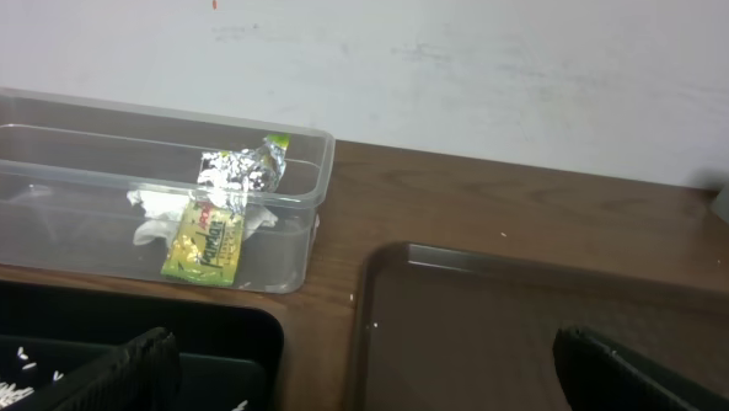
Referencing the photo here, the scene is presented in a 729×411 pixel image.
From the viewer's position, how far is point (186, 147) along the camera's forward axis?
1.256 feet

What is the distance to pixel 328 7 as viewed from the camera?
0.526 m

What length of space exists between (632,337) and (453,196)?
9.72 inches

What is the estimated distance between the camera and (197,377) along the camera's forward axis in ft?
0.838

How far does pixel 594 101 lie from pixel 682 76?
122 millimetres

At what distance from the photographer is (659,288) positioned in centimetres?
39.7

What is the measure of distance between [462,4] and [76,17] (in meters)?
0.517

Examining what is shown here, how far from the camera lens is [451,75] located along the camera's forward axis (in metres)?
0.569

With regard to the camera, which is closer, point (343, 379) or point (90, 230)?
point (343, 379)

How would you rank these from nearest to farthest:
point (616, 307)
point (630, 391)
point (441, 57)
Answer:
point (630, 391) → point (616, 307) → point (441, 57)

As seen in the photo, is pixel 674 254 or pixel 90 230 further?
pixel 674 254

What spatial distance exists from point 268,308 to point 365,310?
7.7 cm

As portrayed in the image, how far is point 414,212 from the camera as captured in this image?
0.471 meters

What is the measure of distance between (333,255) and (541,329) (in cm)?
19.3

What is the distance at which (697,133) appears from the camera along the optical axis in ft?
1.998

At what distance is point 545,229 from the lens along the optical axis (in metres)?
0.477

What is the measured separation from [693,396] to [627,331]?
1.127ft

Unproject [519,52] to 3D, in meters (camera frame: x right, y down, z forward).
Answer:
(0.215, -0.212, 0.551)

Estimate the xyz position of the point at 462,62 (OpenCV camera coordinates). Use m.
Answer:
(0.138, -0.201, 0.560)

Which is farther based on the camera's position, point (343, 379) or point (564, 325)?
point (564, 325)

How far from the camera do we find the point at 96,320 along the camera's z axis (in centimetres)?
25.8

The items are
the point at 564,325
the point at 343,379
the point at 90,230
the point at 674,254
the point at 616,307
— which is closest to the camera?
the point at 343,379

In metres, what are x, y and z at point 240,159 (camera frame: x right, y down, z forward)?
(-0.113, -0.042, 0.365)
